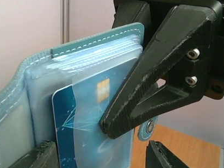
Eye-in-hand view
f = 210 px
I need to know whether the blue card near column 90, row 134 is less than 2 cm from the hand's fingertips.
yep

